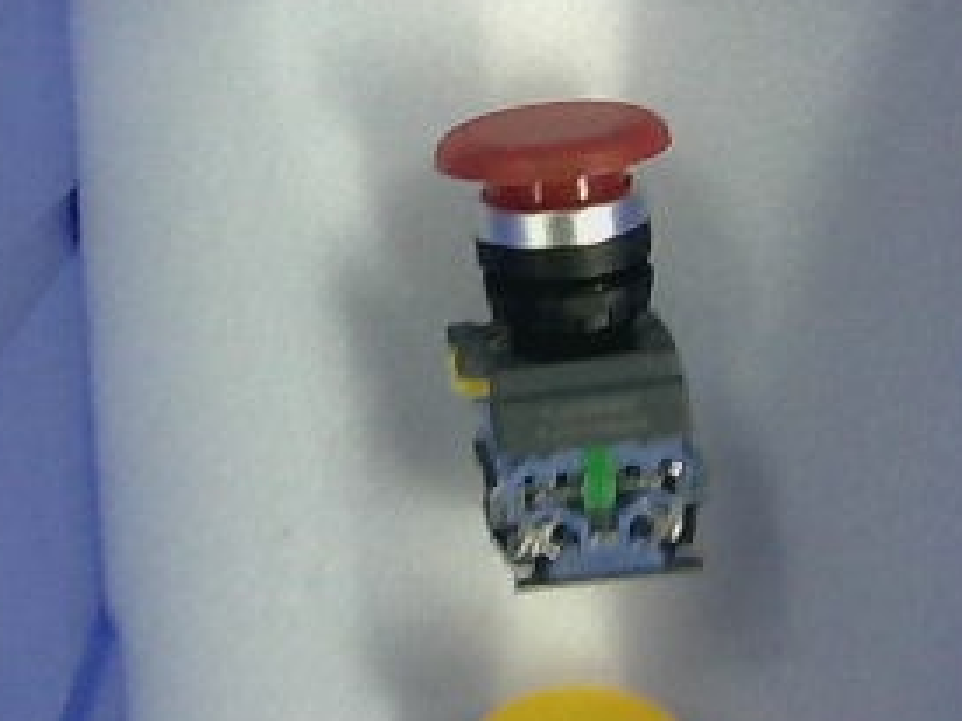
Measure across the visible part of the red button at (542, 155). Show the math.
Real size ≈ 3.5 cm
Opposite edges: (435, 155), (652, 155)
Size in the image = 652 - 435 = 217 px
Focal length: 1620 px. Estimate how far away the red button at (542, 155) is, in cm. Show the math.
Depth = focal length * real size / size in the image = 1620 * 3.5 / 217 = 26.1 cm
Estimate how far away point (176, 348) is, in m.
0.293
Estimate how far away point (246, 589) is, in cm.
30.1
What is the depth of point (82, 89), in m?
0.285
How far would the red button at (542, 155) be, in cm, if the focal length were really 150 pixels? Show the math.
Depth = focal length * real size / size in the image = 150 * 3.5 / 217 = 2.4 cm
